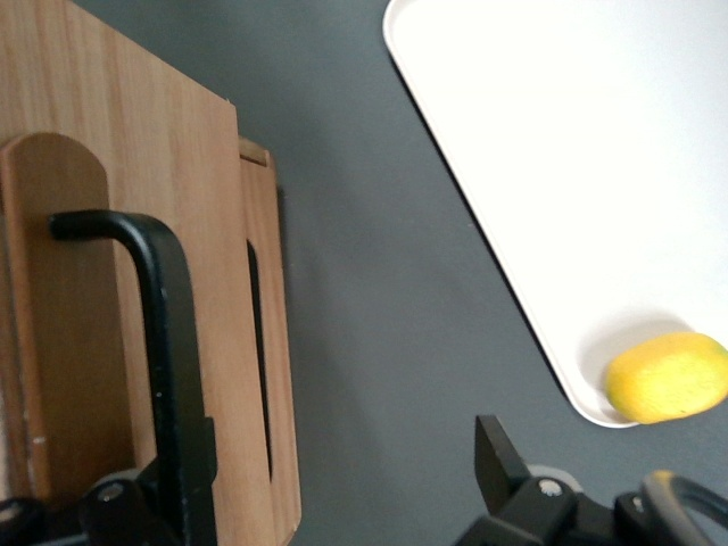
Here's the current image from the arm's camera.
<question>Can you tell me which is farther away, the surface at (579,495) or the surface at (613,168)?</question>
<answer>surface at (613,168)</answer>
